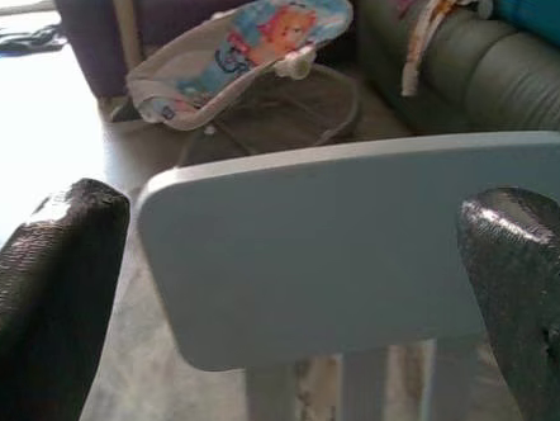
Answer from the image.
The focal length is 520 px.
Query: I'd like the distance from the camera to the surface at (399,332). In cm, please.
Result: 46.1 centimeters
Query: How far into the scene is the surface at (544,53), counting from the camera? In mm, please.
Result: 1019 millimeters
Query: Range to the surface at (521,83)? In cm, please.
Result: 102.4 centimeters
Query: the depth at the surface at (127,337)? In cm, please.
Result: 102.3 centimeters
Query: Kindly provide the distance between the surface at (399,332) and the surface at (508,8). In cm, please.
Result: 93.8 centimeters
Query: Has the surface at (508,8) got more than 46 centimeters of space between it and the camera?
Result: Yes
